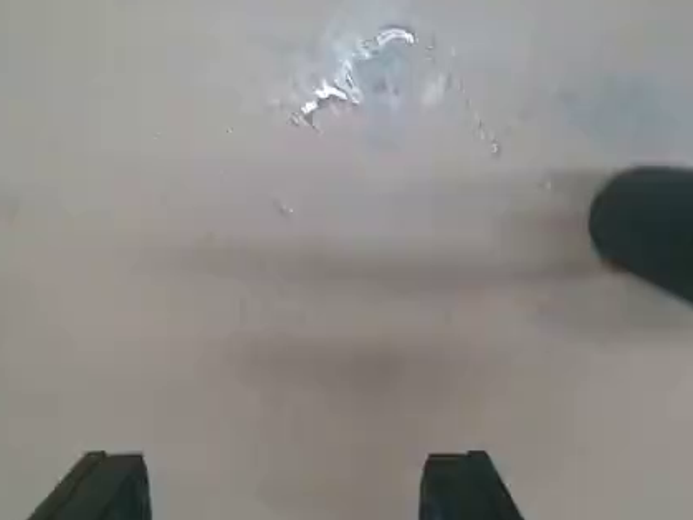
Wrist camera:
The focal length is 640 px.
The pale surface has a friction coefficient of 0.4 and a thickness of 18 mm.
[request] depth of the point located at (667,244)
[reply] 421 mm
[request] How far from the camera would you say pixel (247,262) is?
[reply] 571 mm
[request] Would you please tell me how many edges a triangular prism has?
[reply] Nine edges
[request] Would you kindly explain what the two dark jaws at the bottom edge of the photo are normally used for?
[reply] They are normally used for grasping and holding objects.
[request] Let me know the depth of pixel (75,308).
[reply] 580 mm
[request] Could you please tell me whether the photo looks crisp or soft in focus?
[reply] Soft and slightly blurry
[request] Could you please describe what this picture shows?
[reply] A pale surface with a shiny, wet-looking patch near the top, a dark rounded object at the right edge, and two dark gripper tips at the bottom.
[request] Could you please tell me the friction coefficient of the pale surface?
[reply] 0.4
